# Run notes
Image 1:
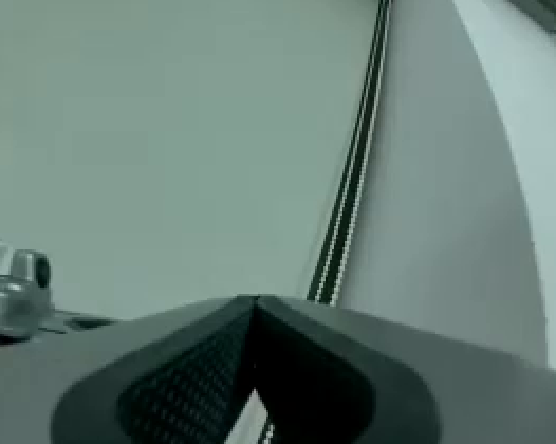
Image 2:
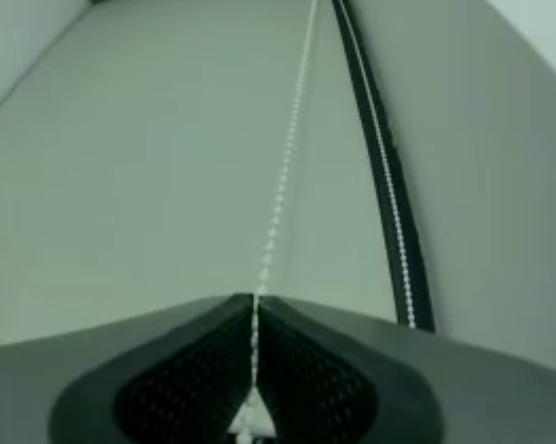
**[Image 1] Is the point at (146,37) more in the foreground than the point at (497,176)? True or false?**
False

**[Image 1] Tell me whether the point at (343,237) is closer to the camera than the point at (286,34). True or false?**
True

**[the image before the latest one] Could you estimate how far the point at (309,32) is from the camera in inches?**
23.2 inches

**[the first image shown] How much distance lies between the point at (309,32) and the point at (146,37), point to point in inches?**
13.5 inches

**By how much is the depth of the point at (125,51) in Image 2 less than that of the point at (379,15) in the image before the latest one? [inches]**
6.7 inches

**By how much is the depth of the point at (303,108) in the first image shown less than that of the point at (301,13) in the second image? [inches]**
3.5 inches

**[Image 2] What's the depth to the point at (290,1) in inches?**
23.6 inches

